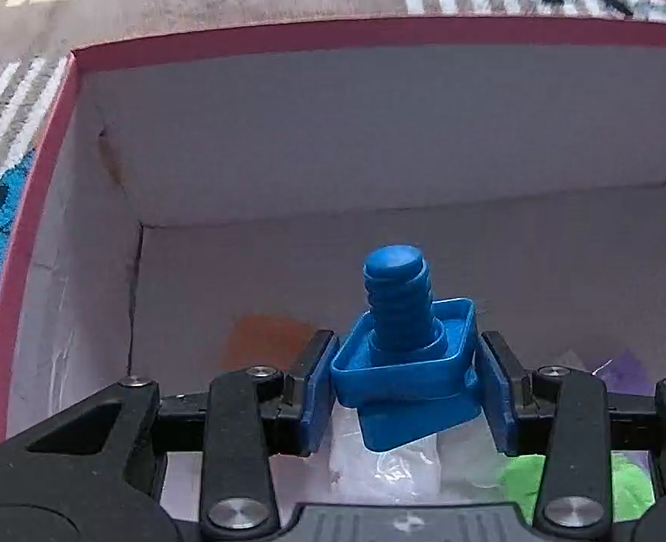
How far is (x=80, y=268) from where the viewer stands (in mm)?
181

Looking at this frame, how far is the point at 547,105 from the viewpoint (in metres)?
0.212

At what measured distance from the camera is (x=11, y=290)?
13.0 centimetres

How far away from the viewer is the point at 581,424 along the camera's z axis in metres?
0.080

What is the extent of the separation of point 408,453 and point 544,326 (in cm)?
8.3

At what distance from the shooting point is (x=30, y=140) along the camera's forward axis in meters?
0.296

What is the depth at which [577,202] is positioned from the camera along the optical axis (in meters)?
0.259

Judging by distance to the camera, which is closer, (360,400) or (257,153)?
(360,400)

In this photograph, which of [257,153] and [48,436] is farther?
[257,153]

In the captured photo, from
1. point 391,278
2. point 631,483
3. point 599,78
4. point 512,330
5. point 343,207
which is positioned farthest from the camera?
point 343,207

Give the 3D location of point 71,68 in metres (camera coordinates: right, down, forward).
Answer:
(-0.090, -0.064, 0.169)

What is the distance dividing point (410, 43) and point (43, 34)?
1.021 ft

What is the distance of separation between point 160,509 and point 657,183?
285 millimetres

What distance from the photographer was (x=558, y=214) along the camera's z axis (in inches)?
10.07

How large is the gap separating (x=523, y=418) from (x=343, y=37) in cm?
14.0

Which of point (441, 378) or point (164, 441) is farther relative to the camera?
point (441, 378)

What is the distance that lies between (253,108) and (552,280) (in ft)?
0.476

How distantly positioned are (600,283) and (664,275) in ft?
0.119

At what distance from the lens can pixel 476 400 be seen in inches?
4.84

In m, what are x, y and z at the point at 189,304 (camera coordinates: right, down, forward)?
(-0.061, 0.015, 0.237)

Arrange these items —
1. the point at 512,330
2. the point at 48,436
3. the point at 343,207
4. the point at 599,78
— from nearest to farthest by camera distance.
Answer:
1. the point at 48,436
2. the point at 599,78
3. the point at 512,330
4. the point at 343,207

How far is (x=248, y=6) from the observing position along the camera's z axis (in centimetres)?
36.2

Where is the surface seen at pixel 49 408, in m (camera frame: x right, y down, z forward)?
(-0.080, 0.040, 0.143)
